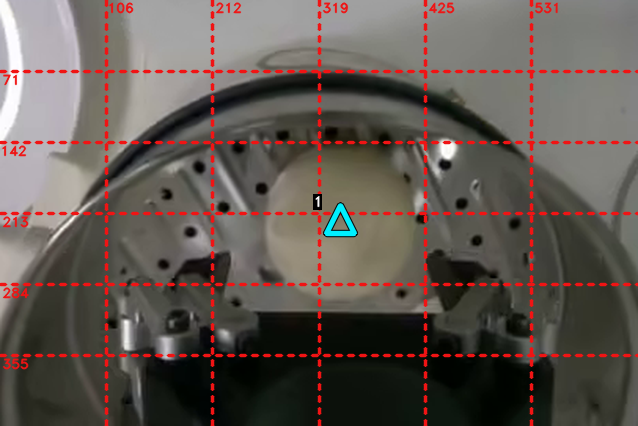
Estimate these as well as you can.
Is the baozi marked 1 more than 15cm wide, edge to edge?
no
